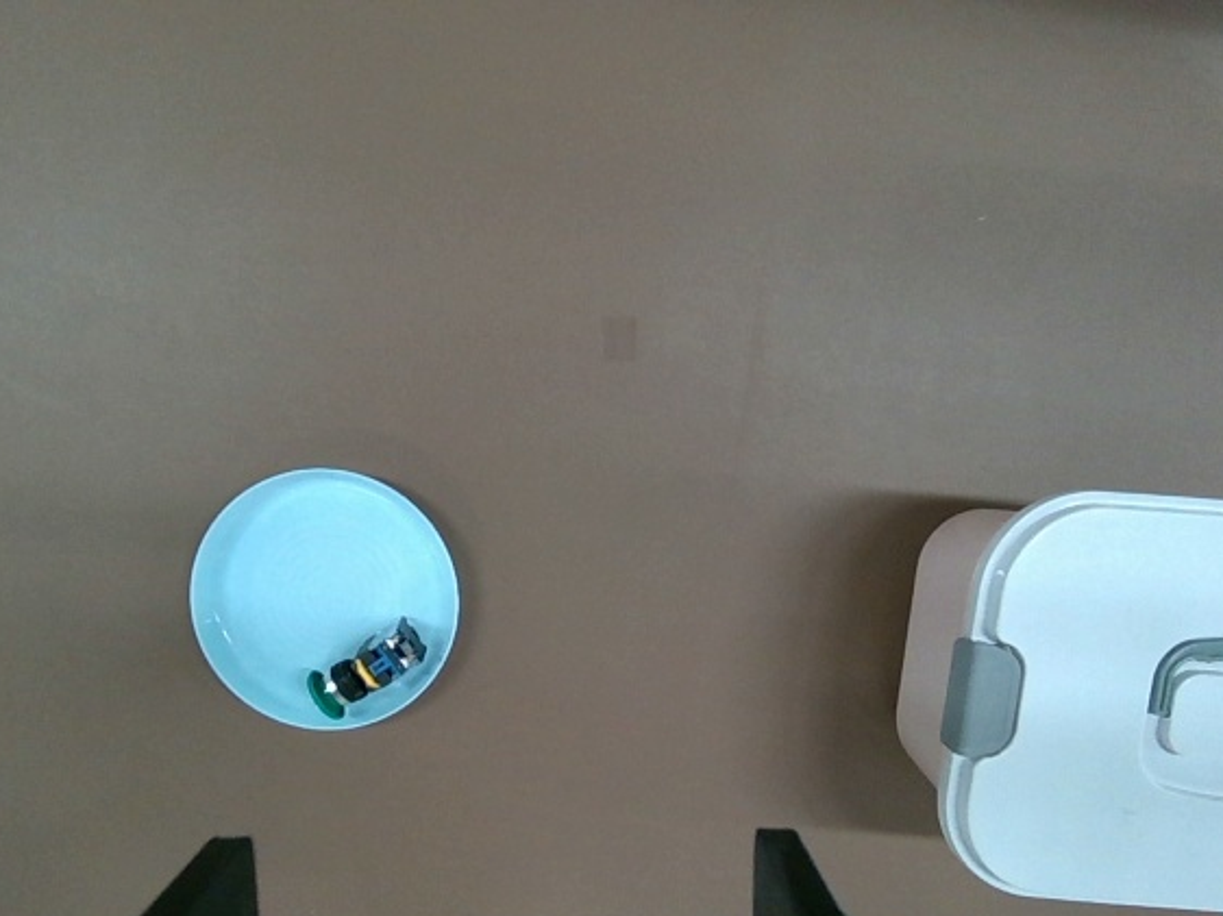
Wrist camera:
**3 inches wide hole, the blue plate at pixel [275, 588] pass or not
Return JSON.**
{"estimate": false}

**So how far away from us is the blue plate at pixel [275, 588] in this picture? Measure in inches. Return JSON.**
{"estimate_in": 23.4}

